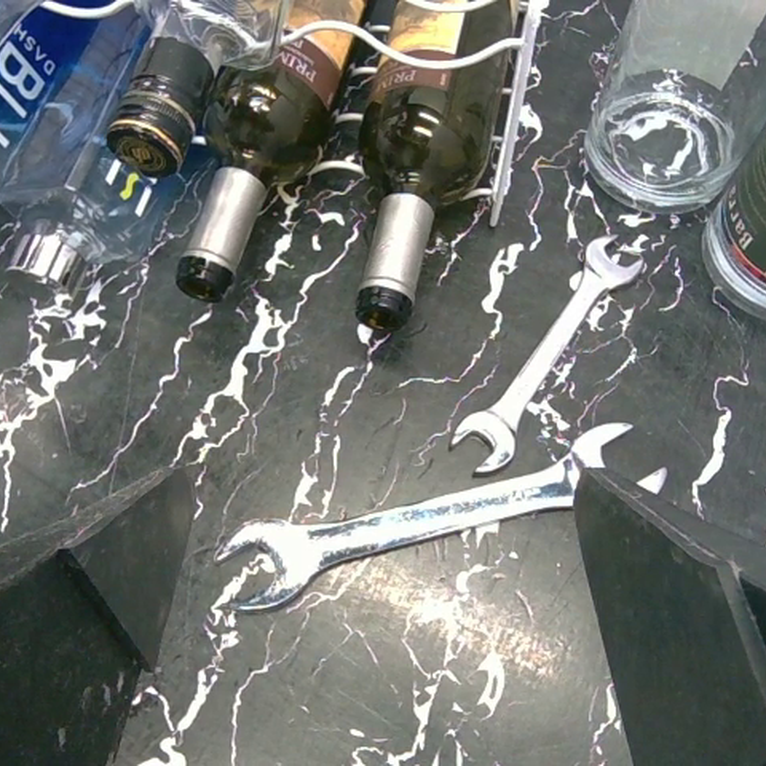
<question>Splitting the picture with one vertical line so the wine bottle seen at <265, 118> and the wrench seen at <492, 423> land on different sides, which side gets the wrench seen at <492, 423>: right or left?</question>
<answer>right</answer>
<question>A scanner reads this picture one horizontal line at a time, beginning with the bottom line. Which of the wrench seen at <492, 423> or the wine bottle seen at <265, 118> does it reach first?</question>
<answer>the wrench</answer>
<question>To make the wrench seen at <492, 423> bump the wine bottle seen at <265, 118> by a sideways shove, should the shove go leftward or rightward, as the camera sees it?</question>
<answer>leftward</answer>
